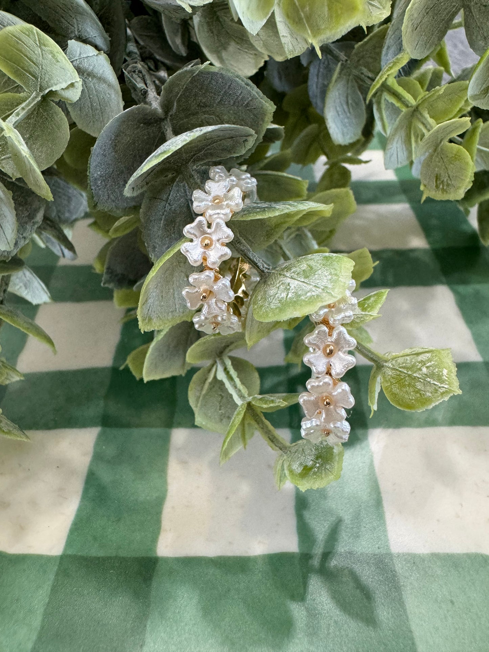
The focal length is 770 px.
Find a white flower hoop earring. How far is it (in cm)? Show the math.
Pixel: (216, 250)
Edge pixels: (208, 332), (222, 165)
Size in pixels = sqrt((222 - 208)^2 + (332 - 165)^2) = 168 px
Actual size ≈ 2.9 cm
Distance from the camera = focal length * actual size / size in pixels = 770 * 2.9 / 168 = 13.3 cm
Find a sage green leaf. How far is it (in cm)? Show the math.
Pixel: (190, 152)
Edge pixels: (126, 184), (250, 130)
Size in pixels = sqrt((250 - 126)^2 + (184 - 130)^2) = 135 px
Actual size ≈ 2.4 cm
Distance from the camera = focal length * actual size / size in pixels = 770 * 2.4 / 135 = 13.7 cm
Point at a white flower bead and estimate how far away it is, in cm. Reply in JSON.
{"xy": [326, 399], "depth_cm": 13.0}
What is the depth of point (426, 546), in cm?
17.5
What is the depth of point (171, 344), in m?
0.17
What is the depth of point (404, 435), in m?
0.20
